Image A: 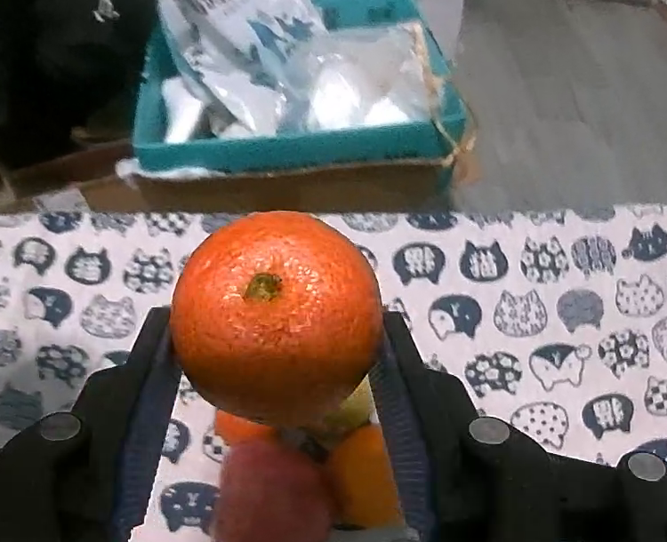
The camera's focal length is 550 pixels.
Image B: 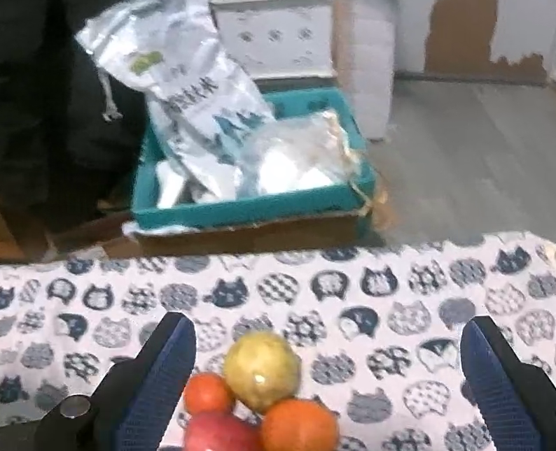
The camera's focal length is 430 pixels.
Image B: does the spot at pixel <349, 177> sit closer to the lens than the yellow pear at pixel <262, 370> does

Nope.

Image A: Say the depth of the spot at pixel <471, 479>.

Depth: 74 mm.

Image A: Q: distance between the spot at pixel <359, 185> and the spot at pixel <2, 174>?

Roughly 757 mm in a straight line.

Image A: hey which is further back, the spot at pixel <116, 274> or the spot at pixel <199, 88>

The spot at pixel <199, 88>, by depth.

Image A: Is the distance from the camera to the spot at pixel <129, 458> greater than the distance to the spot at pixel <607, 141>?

Nope.

